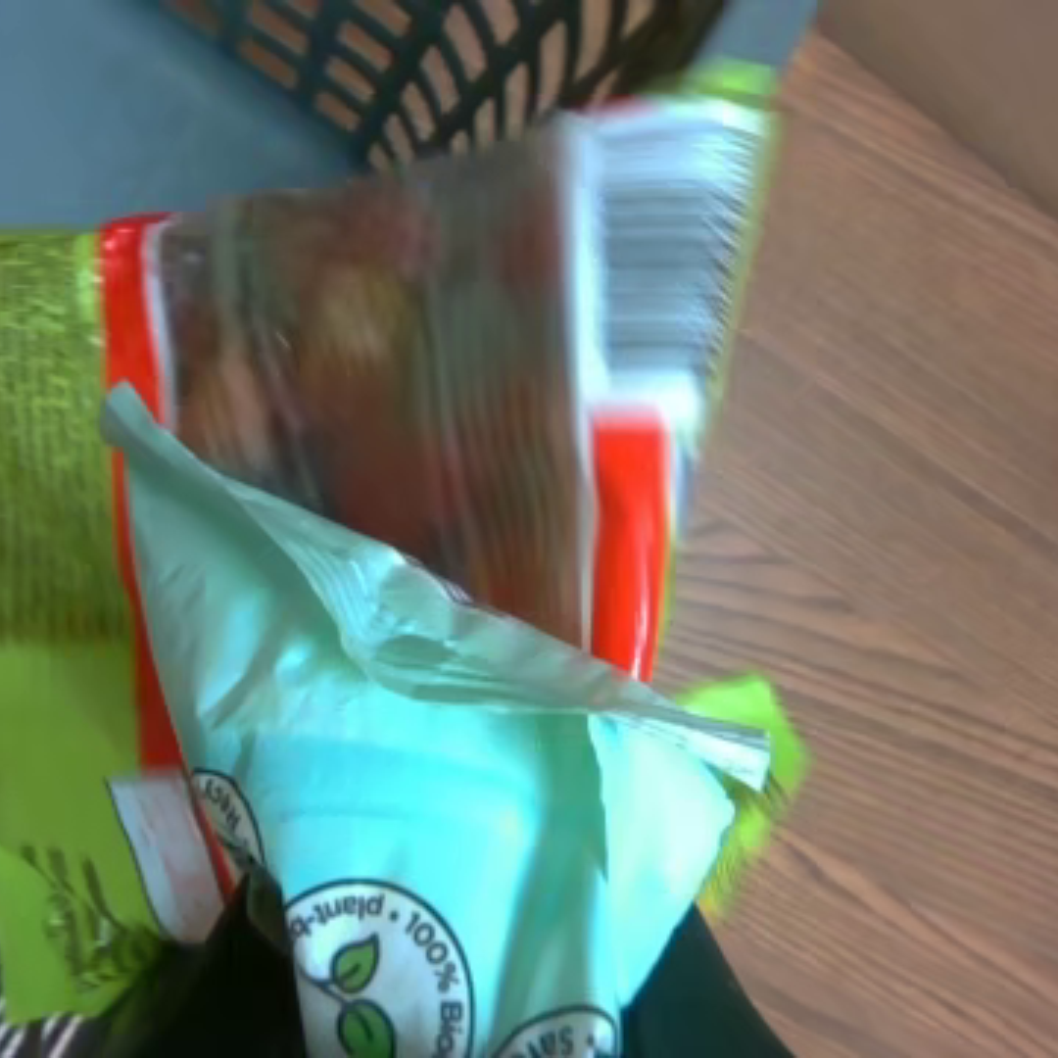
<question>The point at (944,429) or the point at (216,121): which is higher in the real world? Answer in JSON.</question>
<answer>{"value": "point at (216,121)"}</answer>
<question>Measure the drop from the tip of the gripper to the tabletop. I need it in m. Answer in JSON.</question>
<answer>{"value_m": 0.340}</answer>
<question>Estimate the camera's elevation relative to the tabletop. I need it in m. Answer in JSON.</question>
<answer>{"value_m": 0.434}</answer>
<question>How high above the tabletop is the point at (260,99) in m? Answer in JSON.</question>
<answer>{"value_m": 0.036}</answer>
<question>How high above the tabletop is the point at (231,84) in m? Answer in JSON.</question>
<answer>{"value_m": 0.035}</answer>
